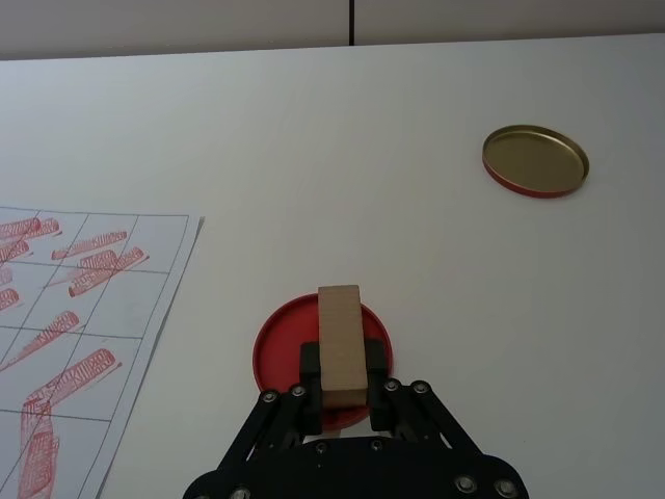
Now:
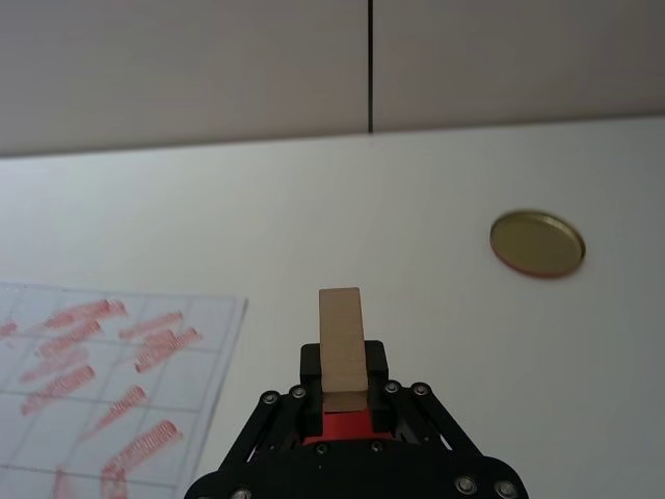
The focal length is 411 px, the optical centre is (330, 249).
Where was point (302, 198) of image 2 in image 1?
[272, 109]
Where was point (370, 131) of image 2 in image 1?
[351, 42]
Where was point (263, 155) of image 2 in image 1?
[228, 63]
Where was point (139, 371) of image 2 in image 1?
[73, 295]
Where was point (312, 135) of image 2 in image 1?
[285, 42]
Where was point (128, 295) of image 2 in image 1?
[64, 212]
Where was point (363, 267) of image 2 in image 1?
[338, 184]
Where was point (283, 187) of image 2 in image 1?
[249, 98]
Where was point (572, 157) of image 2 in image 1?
[576, 72]
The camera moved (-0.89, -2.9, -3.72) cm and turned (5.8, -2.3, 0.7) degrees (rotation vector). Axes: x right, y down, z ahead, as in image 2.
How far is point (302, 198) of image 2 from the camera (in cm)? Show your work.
Match in image 1: (272, 109)
Lens distortion: small
With the camera's turn undone = (272, 109) rotated by (-5.8, 2.3, -0.7) degrees = (289, 155)
Disparity in y = 155 - 198 = -43 px
Pixels from centre = 155 - 249 = -94 px
Depth = (focal length * move down - pixels from centre * move ahead) / disparity = (411 * (-2.9) - (-94) * (-3.72)) / (-43) = (-1191.9 - 349.68) / (-43) = -1541.58 / (-43) = 35.9 cm
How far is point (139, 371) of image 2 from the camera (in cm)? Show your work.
Match in image 1: (73, 295)
Lens distortion: small
With the camera's turn undone = (73, 295) rotated by (-5.8, 2.3, -0.7) degrees = (92, 339)
Disparity in x = 92 - 139 = -47 px
Pixels from centre = 92 - 330 = -238 px
Depth = (focal length * move right - pixels from centre * move ahead) / disparity = (411 * (-0.89) - (-238) * (-3.72)) / (-47) = (-365.79 - 885.36) / (-47) = -1251.15 / (-47) = 26.6 cm
